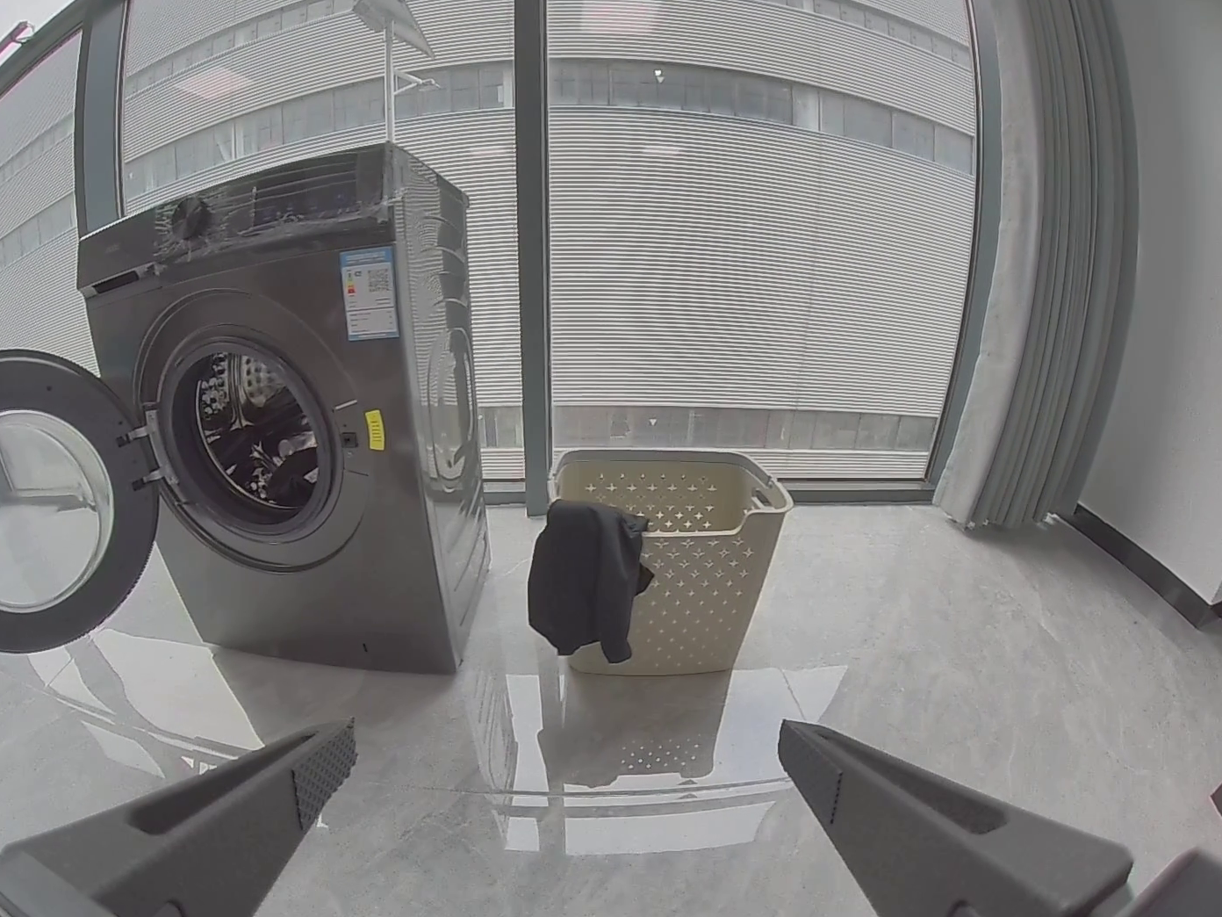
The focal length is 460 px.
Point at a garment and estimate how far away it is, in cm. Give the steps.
Pixel: (585, 565)
Opposite edges: (531, 569), (640, 591)
Size in the image = √((640 - 531)² + (591 - 569)²) = 111 px
Actual size ≈ 16.1 cm
Distance = focal length · actual size / size in the image = 460 · 16.1 / 111 = 66.7 cm
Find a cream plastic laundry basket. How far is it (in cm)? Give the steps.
Pixel: (715, 509)
Opposite edges: (671, 451), (671, 674)
Size in the image = 674 - 451 = 223 px
Actual size ≈ 41.5 cm
Distance = focal length · actual size / size in the image = 460 · 41.5 / 223 = 85.6 cm
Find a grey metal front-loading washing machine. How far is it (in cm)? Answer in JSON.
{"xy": [282, 321], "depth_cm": 51.8}
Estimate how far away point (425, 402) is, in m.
0.600
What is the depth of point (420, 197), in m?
0.533
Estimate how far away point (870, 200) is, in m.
1.029
